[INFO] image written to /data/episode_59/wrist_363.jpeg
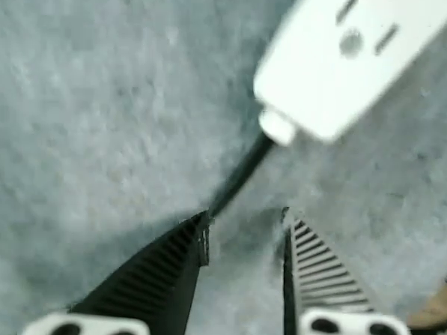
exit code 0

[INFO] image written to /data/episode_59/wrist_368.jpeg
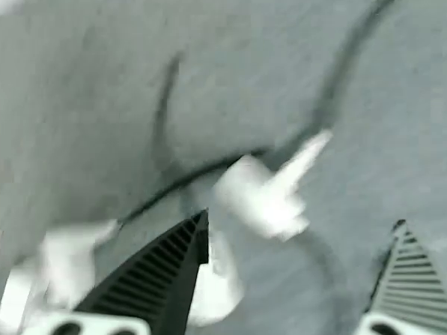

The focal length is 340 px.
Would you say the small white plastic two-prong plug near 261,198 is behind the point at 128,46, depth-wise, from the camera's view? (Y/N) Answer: N
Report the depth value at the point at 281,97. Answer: 0.216 m
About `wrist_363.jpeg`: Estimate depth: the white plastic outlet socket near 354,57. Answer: 0.082 m
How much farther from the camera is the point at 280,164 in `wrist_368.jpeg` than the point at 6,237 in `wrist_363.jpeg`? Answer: 0.091 m
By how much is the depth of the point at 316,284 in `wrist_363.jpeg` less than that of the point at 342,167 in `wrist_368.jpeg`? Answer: 0.116 m
